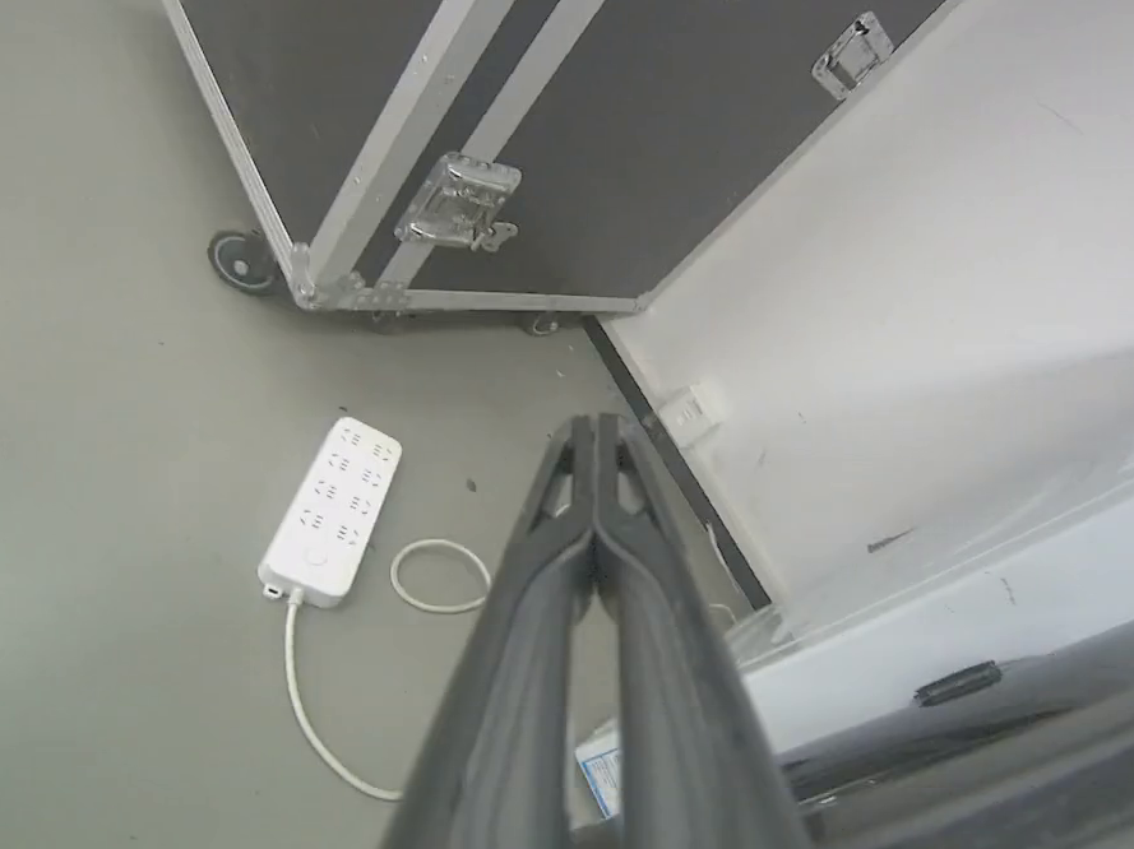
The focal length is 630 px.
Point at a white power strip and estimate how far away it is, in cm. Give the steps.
Position in the image: (333, 514)
Endpoints: (293, 498), (370, 537)
Size in the image = sqrt((370 - 293)**2 + (537 - 498)**2) = 86 px
Physical size ~ 10.1 cm
Distance from the camera = focal length * physical size / size in the image = 630 * 10.1 / 86 = 74.0 cm
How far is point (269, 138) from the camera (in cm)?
88.6
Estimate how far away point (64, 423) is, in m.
0.666
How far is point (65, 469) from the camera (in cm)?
63.6
